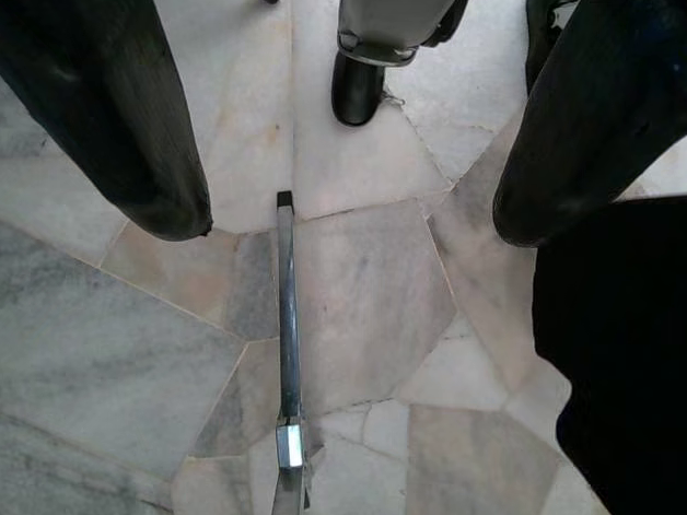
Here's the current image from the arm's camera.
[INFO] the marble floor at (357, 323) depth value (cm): 67.9
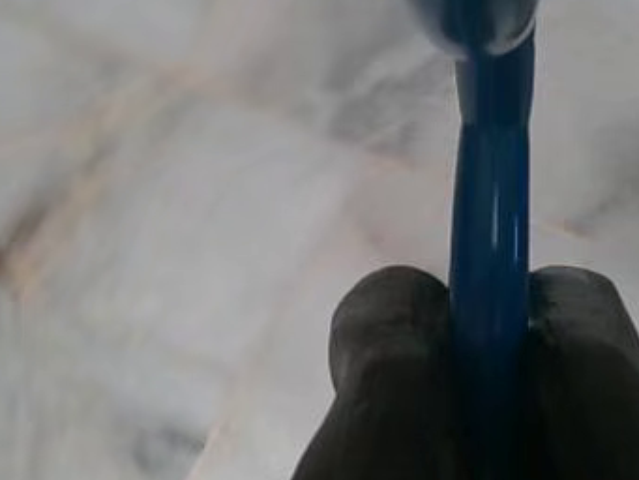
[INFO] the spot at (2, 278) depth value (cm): 73.8
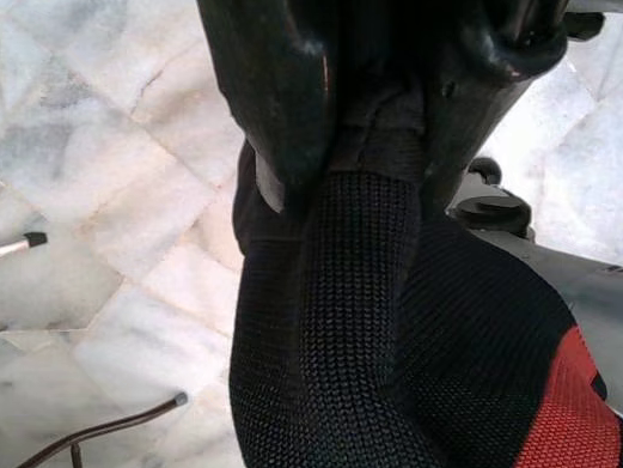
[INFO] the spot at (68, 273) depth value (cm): 90.2
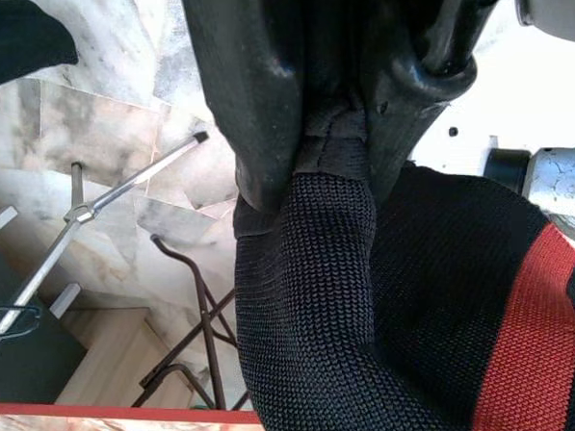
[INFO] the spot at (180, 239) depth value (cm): 126.2
